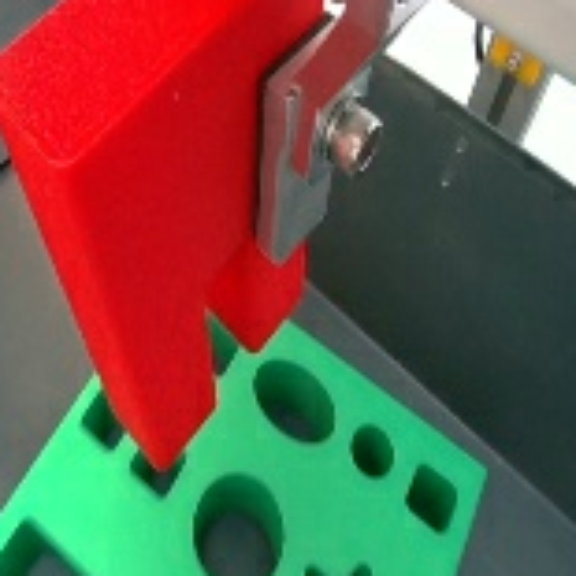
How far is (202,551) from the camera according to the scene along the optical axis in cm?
37.0

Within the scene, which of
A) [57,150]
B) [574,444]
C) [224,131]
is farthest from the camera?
[574,444]

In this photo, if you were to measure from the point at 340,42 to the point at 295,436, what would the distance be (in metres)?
0.315

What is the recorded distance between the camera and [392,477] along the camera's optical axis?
36.0 centimetres

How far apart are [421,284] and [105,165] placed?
0.346 m

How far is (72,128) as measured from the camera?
9.4 cm

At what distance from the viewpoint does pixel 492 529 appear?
1.337 ft

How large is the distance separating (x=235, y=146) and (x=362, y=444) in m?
0.285

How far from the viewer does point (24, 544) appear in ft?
1.067

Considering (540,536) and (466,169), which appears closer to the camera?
(466,169)

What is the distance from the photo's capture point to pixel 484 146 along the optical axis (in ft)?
1.186

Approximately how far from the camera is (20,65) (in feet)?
0.326

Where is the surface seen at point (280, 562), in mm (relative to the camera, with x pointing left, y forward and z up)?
(5, 328, -116)

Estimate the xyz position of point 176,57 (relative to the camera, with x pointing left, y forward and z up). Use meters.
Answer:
(0.020, 0.101, 0.031)

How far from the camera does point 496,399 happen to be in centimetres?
41.9

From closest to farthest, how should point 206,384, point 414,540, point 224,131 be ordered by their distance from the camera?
point 224,131
point 206,384
point 414,540

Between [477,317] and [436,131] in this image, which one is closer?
[436,131]

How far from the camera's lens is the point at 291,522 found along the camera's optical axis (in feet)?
1.111

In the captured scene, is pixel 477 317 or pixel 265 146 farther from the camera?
pixel 477 317

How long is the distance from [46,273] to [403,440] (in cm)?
28.5

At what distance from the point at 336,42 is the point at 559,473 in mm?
363

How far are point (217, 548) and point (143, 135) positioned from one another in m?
0.308

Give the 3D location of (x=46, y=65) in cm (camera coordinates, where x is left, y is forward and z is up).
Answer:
(4.3, 9.9, 3.0)
